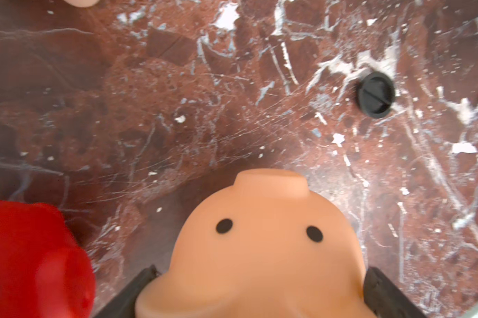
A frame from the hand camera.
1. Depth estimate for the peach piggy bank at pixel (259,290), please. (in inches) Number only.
3
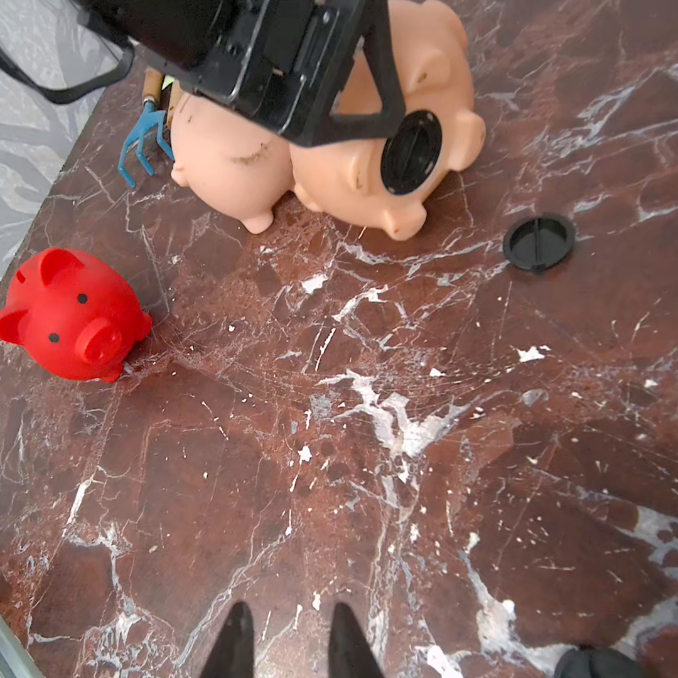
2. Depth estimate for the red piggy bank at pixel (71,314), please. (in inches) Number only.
13
